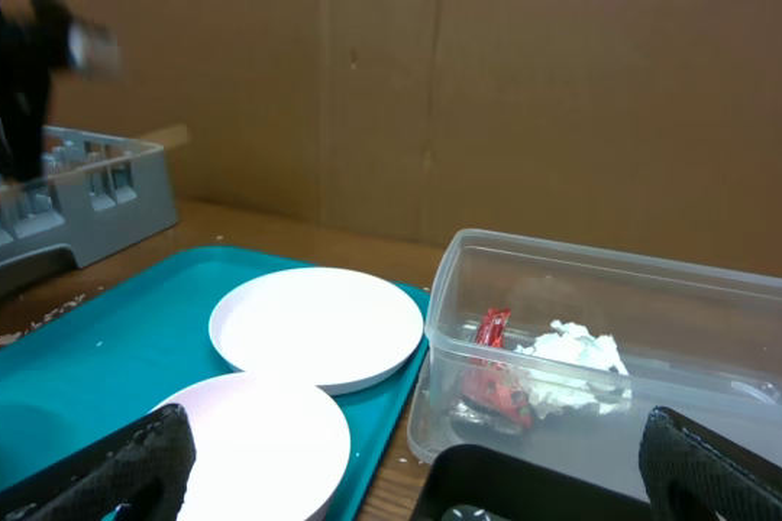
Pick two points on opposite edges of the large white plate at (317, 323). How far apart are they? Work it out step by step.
Real size ≈ 18.2 cm
Opposite edges: (222, 301), (413, 351)
Size in the image = √((413 − 222)² + (351 − 301)²) = 197 px
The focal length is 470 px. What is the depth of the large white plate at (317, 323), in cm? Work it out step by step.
Depth = focal length × real size ÷ size in the image = 470 × 18.2 ÷ 197 = 43.4 cm
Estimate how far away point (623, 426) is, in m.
0.265
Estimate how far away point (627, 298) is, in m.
0.420
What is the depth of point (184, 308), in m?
0.447
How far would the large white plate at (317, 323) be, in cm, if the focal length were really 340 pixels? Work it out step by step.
Depth = focal length × real size ÷ size in the image = 340 × 18.2 ÷ 197 = 31.4 cm
